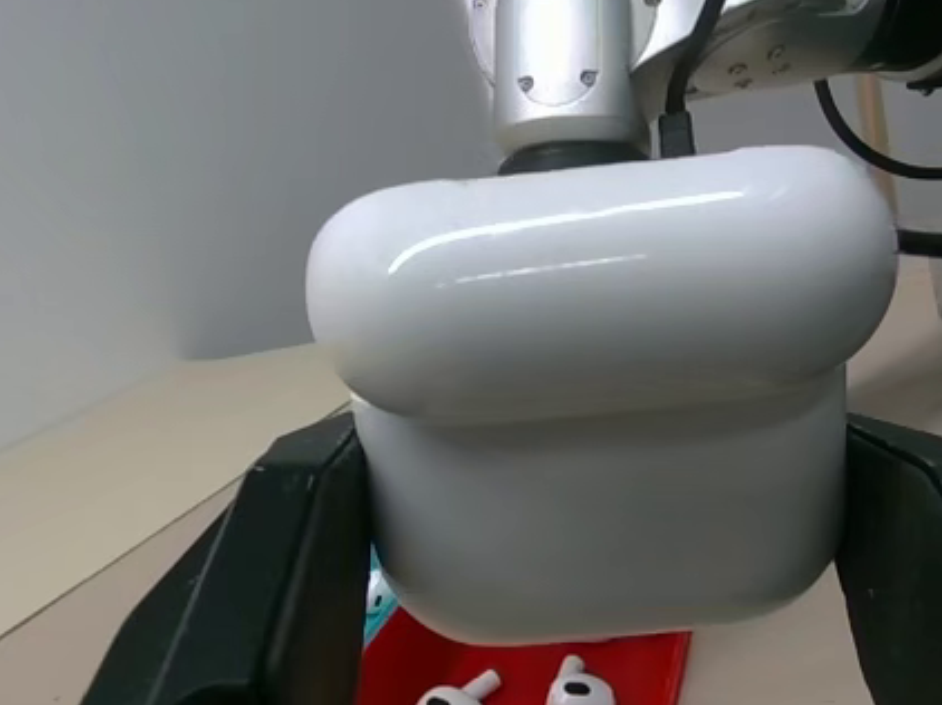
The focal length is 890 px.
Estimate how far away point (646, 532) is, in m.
0.086
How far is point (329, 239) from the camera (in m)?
0.077
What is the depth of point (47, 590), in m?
0.411
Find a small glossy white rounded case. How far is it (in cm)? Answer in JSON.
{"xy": [590, 360], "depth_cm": 7.4}
